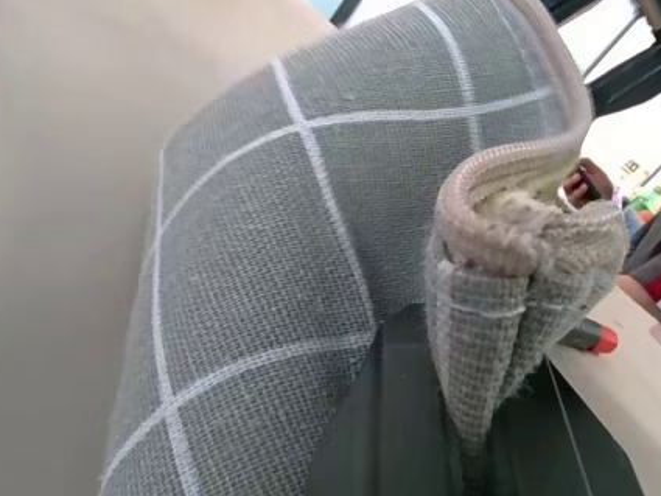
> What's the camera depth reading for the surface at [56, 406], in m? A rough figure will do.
0.11m
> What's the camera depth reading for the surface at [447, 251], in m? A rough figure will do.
0.06m
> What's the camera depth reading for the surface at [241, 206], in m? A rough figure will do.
0.10m
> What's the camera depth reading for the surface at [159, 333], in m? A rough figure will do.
0.10m
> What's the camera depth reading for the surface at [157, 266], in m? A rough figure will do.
0.11m
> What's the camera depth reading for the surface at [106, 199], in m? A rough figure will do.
0.18m
